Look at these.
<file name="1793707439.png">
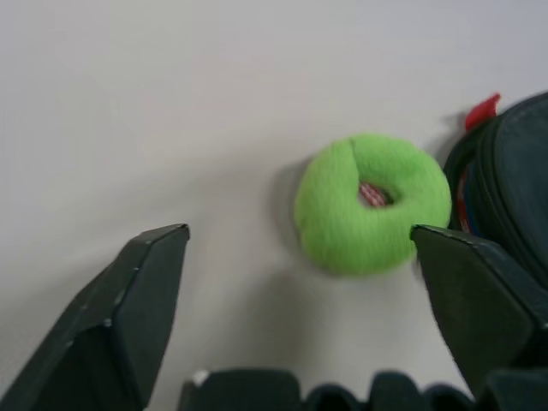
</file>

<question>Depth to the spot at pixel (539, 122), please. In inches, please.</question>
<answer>about 7.0 in</answer>
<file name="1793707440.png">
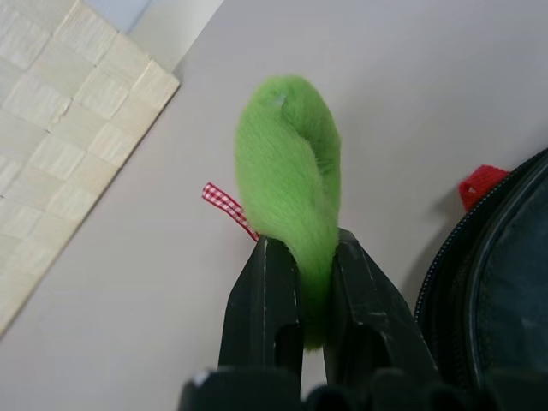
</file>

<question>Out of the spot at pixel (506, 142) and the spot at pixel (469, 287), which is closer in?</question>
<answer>the spot at pixel (469, 287)</answer>
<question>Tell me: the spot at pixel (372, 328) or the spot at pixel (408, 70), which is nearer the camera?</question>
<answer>the spot at pixel (372, 328)</answer>
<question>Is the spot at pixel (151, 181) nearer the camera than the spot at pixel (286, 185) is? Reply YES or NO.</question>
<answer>NO</answer>
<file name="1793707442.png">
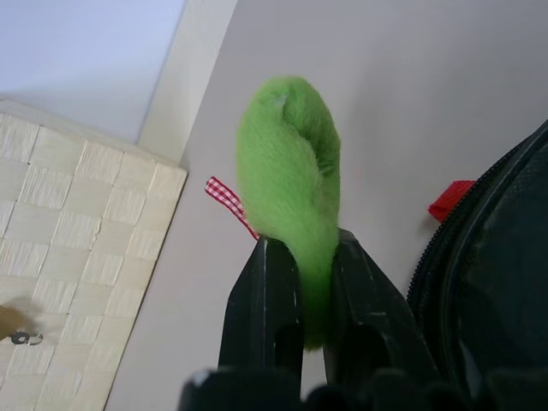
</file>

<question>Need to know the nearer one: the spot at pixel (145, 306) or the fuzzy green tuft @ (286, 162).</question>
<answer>the fuzzy green tuft @ (286, 162)</answer>
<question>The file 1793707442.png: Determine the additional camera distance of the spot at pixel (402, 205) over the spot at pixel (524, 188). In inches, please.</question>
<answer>about 2.2 in</answer>
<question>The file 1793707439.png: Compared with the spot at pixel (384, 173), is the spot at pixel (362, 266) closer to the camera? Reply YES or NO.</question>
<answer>YES</answer>
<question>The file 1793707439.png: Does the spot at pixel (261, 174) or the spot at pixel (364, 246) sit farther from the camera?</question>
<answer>the spot at pixel (261, 174)</answer>
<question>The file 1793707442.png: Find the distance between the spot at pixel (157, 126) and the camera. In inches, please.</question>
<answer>about 17.5 in</answer>
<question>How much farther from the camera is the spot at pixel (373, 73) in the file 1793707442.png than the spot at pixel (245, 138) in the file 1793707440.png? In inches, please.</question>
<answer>4.5 in</answer>
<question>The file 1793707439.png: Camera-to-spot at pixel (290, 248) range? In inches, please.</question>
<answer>about 5.7 in</answer>
